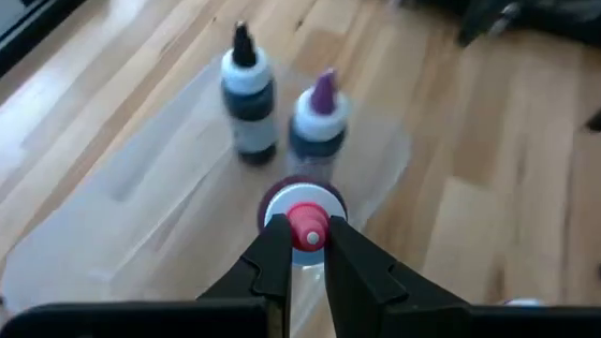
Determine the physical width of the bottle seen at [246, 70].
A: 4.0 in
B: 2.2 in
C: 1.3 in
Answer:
C
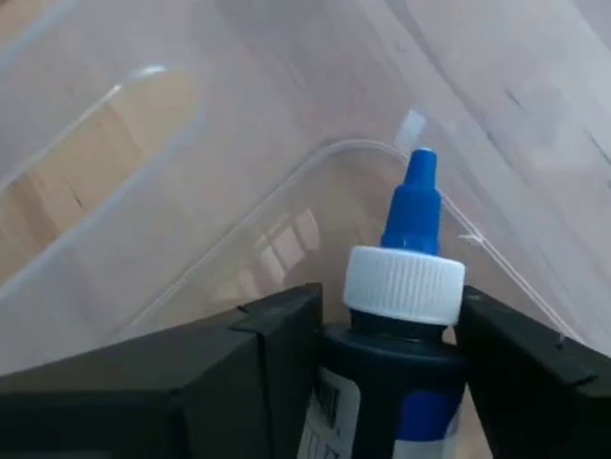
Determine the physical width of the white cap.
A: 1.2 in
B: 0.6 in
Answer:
B
